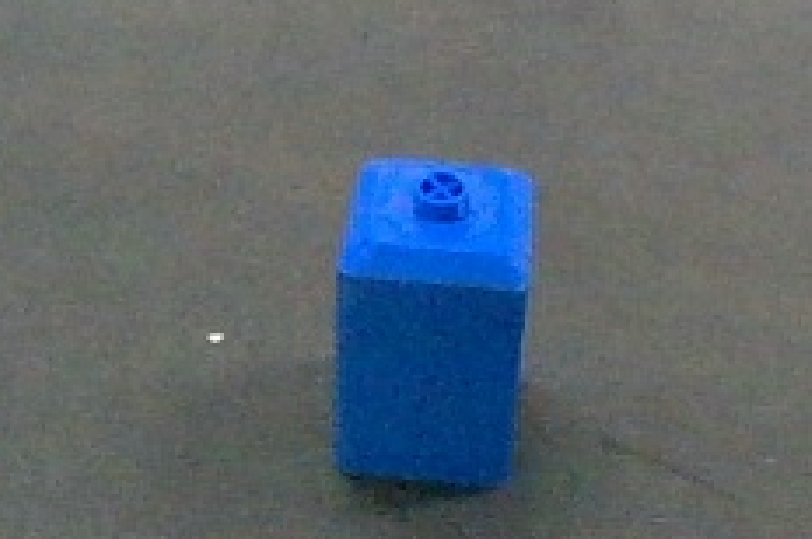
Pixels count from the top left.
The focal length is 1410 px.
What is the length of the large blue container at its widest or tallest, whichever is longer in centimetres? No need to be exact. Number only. 8
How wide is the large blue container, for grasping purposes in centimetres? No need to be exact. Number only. 4
